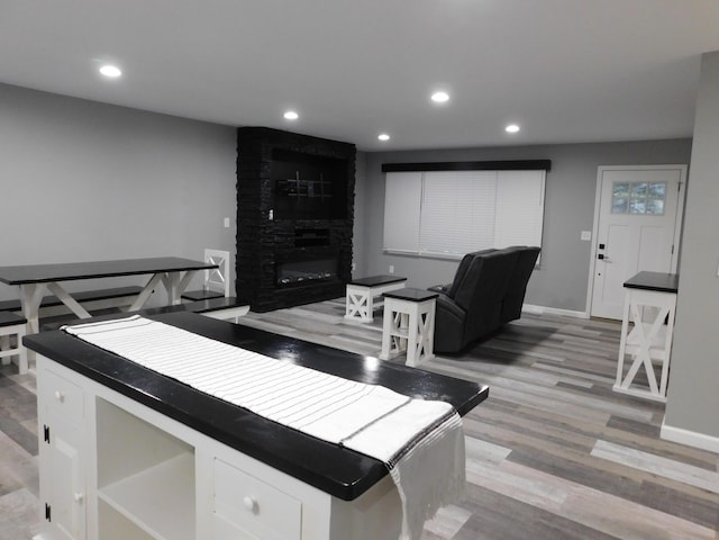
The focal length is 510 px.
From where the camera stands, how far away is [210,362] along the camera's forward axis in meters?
1.66

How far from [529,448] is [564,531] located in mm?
784

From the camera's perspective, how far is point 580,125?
530 centimetres

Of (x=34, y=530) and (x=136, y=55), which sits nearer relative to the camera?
(x=34, y=530)

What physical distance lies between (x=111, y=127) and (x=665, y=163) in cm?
614

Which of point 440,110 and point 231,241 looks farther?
point 231,241

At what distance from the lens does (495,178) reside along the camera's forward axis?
7176 mm

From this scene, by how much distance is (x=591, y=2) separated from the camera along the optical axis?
2.25 metres

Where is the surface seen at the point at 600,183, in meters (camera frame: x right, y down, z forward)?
(3.03, -1.08, 6.45)

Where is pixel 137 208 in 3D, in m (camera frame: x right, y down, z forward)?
(-2.34, -0.65, 5.41)

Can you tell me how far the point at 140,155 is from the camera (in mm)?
5379

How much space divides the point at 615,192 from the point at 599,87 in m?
3.06

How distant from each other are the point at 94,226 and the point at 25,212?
0.63 m

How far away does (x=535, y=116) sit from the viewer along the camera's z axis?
16.1ft

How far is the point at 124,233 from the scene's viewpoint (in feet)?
17.5

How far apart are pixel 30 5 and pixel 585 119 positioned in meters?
4.55

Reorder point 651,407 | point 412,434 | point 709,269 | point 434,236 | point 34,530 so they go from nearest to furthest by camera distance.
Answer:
point 412,434 < point 34,530 < point 709,269 < point 651,407 < point 434,236

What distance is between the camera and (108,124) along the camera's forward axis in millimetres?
5074

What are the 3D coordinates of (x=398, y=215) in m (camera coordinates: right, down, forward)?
(0.61, -0.86, 8.12)

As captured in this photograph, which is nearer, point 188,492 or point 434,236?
point 188,492

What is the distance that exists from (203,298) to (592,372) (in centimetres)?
366

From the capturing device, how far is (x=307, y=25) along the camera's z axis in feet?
8.77

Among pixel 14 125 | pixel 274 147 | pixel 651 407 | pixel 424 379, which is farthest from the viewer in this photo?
pixel 274 147
